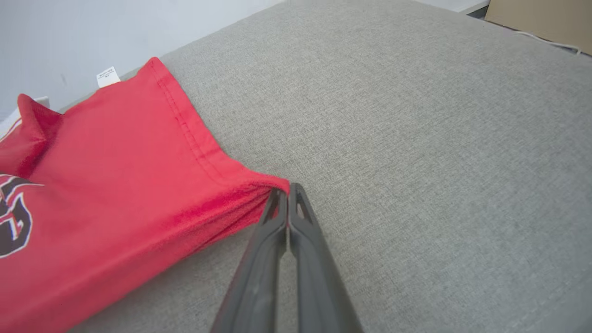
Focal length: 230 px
**Question:** Okay, point <429, 219> versus point <304, 31>: which one's closer to the camera?
**Answer:** point <429, 219>

**Question:** how far away is point <228, 51> from the camera in this shot
(Unit: cm) A rough figure will do.
**Answer:** 27

**Question:** Estimate how far from the lens point <184, 305> is. (Unit: cm) A rough figure will do.
**Answer:** 12

**Question:** camera to point <146, 25> distance pls
(Unit: cm) A rough figure will do.
**Answer:** 44

**Question:** Is point <219, 116> set back farther from the camera than point <509, 232>?
**Answer:** Yes

**Question:** how far point <146, 25> from point <429, 219>
(Unit: cm) A rough figure will do.
**Answer:** 58

